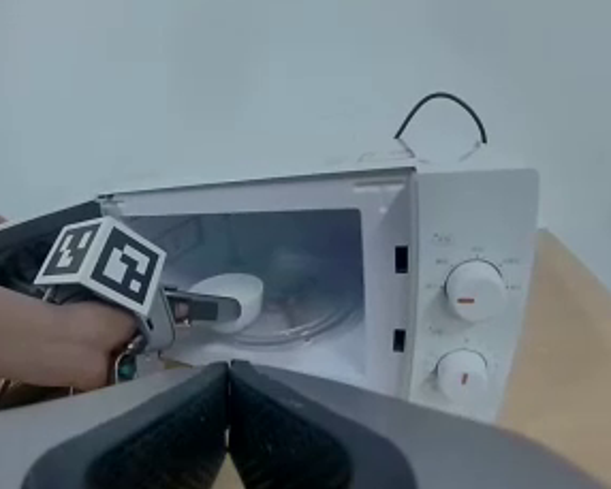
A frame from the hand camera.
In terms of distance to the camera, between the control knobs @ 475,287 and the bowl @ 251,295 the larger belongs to the bowl.
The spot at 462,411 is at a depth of 26.1 centimetres.
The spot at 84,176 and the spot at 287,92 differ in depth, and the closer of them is the spot at 287,92.
